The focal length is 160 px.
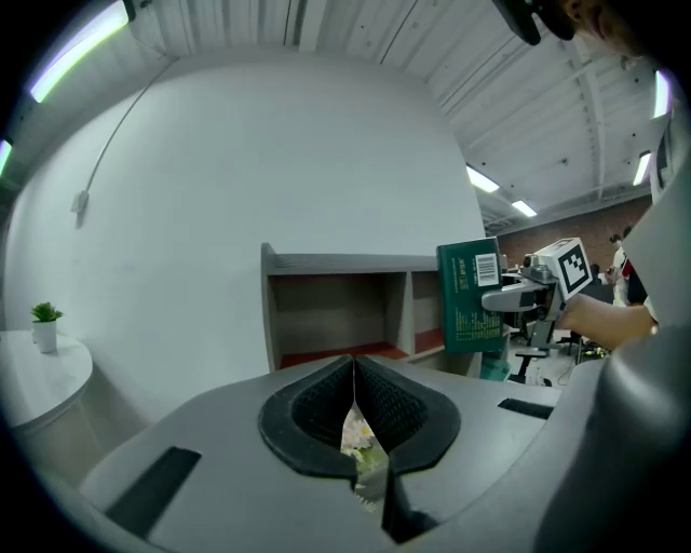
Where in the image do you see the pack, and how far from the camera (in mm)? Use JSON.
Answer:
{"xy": [471, 296], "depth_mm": 191}

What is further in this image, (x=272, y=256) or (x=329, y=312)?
(x=329, y=312)

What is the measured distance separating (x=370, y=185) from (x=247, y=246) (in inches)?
17.56

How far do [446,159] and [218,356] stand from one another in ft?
4.164

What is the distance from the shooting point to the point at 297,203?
44.9 cm

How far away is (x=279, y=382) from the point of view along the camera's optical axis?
0.067 m

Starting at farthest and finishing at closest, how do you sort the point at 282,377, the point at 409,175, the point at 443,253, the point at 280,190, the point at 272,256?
the point at 409,175
the point at 280,190
the point at 272,256
the point at 443,253
the point at 282,377

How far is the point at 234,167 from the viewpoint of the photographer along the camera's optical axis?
395 millimetres

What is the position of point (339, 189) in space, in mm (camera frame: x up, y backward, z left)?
(281, -492, 26)

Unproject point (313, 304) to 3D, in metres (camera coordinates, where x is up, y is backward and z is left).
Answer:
(-0.076, -0.433, 0.092)

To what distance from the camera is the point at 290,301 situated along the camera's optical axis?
415mm

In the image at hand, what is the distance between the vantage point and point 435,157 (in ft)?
2.154

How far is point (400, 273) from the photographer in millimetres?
405

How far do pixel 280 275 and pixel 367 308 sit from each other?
0.277m

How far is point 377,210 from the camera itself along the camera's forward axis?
0.526m

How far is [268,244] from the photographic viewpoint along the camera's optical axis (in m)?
0.299

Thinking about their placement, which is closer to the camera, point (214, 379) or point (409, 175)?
point (214, 379)

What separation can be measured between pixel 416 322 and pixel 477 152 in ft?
8.670
